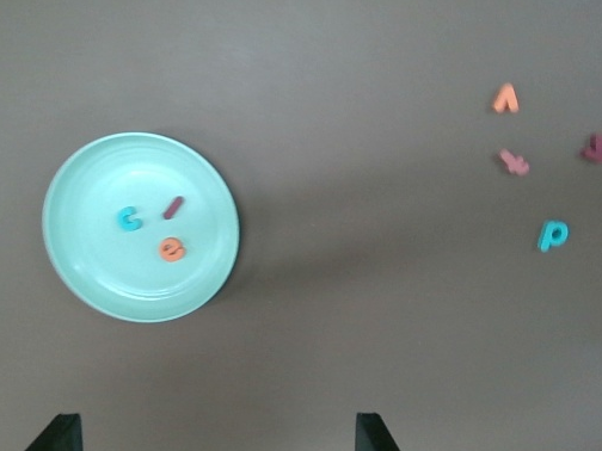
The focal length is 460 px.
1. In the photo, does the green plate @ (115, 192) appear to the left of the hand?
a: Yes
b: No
a
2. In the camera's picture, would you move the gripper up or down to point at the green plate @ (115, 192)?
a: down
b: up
b
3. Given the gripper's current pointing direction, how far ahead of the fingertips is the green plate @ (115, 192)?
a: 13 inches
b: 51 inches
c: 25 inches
a
